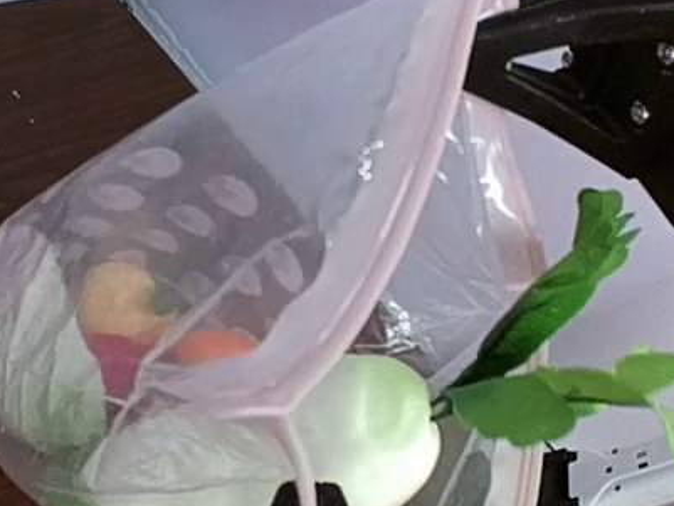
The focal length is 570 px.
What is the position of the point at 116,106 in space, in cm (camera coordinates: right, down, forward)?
(-22.6, -14.9, 53.6)

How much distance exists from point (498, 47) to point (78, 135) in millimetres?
456

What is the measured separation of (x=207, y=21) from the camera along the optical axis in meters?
0.657

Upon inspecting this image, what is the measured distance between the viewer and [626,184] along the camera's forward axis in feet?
1.748

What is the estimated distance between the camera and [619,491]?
1.285 feet

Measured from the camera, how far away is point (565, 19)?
0.423 ft

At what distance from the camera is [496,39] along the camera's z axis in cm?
13.3

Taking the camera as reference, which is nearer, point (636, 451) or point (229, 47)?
point (636, 451)

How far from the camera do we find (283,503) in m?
0.085

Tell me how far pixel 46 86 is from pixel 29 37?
2.92 inches

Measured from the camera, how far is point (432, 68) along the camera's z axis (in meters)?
0.102

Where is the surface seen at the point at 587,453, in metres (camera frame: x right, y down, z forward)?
(0.224, 0.180, 0.452)

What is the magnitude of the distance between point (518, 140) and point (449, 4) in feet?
1.562

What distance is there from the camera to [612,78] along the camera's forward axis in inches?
6.06

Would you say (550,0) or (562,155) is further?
(562,155)

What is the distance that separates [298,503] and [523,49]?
0.391 feet

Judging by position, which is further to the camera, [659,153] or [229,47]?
[229,47]

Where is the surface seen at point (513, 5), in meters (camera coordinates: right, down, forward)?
(0.047, -0.064, 0.134)

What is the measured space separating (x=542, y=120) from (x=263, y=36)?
547 mm

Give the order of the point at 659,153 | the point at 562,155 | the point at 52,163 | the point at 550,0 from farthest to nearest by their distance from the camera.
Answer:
the point at 562,155, the point at 52,163, the point at 659,153, the point at 550,0

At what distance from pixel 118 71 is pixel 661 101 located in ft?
1.829

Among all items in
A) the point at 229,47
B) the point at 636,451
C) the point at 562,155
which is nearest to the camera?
the point at 636,451

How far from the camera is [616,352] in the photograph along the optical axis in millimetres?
620
